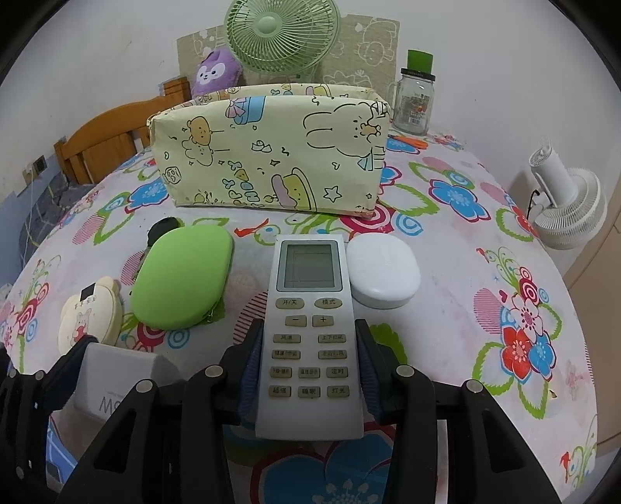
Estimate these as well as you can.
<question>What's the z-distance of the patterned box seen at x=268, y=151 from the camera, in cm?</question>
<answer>~15.7 cm</answer>
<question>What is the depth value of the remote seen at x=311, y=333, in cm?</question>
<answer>~10.7 cm</answer>
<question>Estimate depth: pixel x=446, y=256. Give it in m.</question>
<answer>~0.168 m</answer>
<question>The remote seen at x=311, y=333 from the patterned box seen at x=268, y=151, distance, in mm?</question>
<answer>~128 mm</answer>
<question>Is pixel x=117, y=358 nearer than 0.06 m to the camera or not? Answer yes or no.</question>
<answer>no</answer>
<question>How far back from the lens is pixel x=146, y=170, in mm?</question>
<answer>~303 mm</answer>
